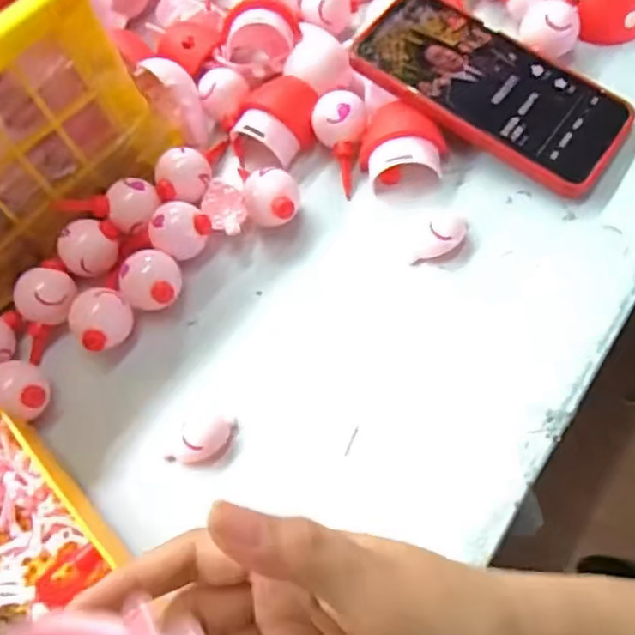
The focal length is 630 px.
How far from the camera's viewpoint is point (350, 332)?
0.359 metres

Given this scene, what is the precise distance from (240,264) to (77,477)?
15.1 centimetres

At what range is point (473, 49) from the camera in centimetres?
39.1

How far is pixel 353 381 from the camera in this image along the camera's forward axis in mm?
345

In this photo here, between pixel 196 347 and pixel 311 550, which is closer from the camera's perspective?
pixel 311 550

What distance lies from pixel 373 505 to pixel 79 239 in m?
0.232

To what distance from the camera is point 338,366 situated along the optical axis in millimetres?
351

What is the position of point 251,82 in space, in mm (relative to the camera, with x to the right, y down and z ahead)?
(-44, -158, 426)

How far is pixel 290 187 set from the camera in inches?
14.82

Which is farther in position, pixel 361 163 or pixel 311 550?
pixel 361 163

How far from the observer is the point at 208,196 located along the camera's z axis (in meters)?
0.396

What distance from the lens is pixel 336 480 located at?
318 mm

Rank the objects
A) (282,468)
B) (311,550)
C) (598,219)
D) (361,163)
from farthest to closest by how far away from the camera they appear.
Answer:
(361,163) > (598,219) > (282,468) > (311,550)

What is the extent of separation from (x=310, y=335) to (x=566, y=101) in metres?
0.208

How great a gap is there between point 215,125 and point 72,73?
4.39 inches

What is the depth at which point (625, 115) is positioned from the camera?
1.228ft

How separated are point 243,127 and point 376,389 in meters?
0.188

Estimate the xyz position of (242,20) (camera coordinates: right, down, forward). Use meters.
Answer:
(-0.048, -0.191, 0.407)

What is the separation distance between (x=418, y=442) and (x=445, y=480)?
0.075 ft

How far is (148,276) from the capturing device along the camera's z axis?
36.1 centimetres

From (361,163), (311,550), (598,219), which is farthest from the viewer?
(361,163)

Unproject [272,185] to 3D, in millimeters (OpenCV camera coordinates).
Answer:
(-26, -77, 369)

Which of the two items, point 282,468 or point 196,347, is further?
point 196,347
